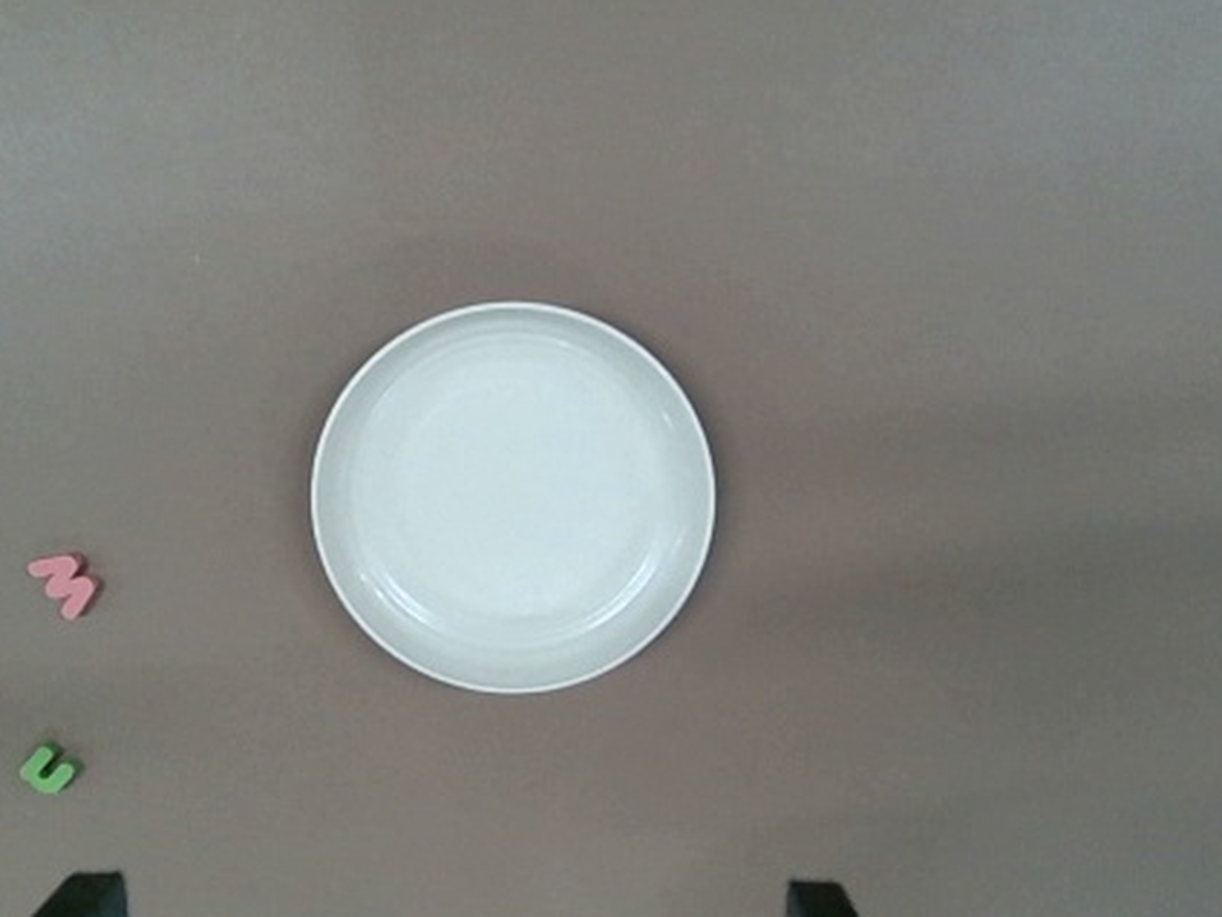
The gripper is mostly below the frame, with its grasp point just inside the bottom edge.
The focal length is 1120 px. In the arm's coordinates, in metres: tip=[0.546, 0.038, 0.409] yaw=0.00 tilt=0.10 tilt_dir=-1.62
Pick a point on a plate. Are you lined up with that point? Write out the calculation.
Plate: pixel (511, 494)
Spot straight below the gripper: (514, 444)
Gap right in the picture ≈ -0.002 m
Gap up in the picture ≈ -0.026 m
Picture right, in the arm's axes = (cos(yaw), sin(yaw)) = (cos(0.00), sin(0.00)) = (1.000, 0.000)
Picture up, in the arm's axes = (-sin(yaw), cos(yaw)) = (0.000, 1.000)
Move = gap right · picture right + gap up · picture up = -0.002 · (1.000, 0.000) + (-0.026) · (0.000, 1.000) = (-0.002, -0.026) m
Target = tip + move = (0.546, 0.038) + (-0.002, -0.026) = (0.544, 0.012) m
Distance to move = √((-0.002)² + (-0.026)²) = 0.026 m
Lined up (within 0.02 m)? 0.026 ≥ 0.02, so no
